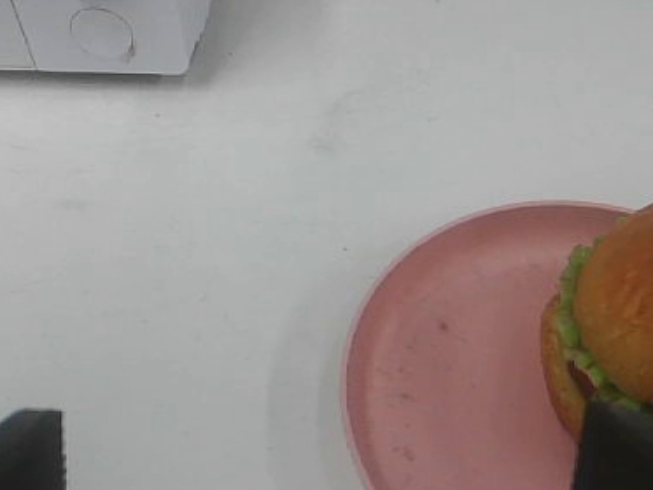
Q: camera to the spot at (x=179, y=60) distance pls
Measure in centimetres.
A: 51.6cm.
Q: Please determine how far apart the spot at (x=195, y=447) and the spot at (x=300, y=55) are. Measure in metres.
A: 0.276m.
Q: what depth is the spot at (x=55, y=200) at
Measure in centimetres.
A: 48.3cm.
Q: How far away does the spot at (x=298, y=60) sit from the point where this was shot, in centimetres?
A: 55.5cm.
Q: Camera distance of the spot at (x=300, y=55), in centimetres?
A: 55.8cm.
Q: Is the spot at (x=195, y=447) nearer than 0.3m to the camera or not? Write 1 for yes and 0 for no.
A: 0
